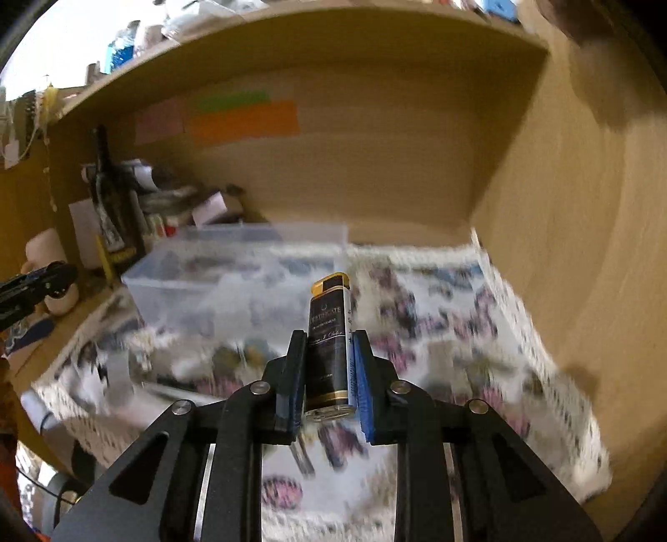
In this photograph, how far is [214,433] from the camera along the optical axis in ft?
0.201

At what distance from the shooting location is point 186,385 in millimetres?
202

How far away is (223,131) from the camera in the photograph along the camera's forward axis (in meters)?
0.399

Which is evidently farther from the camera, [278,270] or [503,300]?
[278,270]

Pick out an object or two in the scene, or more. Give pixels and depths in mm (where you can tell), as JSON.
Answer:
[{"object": "gold cap", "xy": [329, 283], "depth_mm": 140}, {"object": "clear box", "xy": [234, 275]}, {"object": "cloth", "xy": [438, 333], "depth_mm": 262}]

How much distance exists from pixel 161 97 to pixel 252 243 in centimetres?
38.1

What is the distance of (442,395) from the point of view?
17.8 cm

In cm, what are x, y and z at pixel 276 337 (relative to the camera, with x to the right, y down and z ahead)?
(-5.3, 6.4, 26.3)

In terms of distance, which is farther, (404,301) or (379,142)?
(379,142)

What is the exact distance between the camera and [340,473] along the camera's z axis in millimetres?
142

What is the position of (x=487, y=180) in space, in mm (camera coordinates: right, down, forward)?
(256, -153, 333)

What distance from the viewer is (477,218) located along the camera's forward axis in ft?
1.247

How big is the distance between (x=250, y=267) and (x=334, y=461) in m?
0.312

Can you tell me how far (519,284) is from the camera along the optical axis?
25.2 cm

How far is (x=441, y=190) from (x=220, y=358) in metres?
0.432

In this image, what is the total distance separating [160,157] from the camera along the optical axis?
1.404 feet

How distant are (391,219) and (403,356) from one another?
0.287 meters

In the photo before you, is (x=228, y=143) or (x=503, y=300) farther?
(x=228, y=143)
